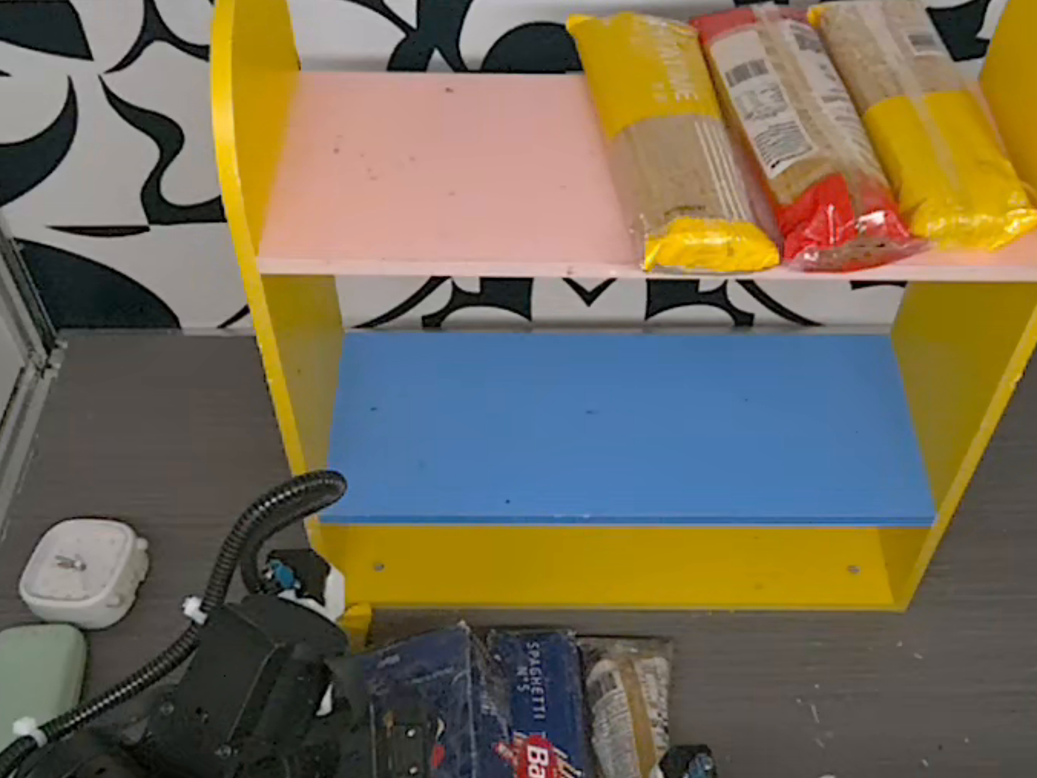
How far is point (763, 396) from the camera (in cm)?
99.2
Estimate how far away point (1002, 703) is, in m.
0.97
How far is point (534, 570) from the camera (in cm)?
103.4
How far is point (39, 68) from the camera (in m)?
1.03
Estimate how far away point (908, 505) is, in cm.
91.4
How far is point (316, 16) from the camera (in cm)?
98.8
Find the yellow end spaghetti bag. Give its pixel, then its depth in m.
(954, 169), 0.719 m
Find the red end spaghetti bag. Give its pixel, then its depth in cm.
(807, 140), 72.9 cm
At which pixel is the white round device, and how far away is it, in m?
(79, 571), 1.001 m
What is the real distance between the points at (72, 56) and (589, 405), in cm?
54.7
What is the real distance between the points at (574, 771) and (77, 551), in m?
0.48
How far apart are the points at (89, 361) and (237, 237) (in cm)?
62.7
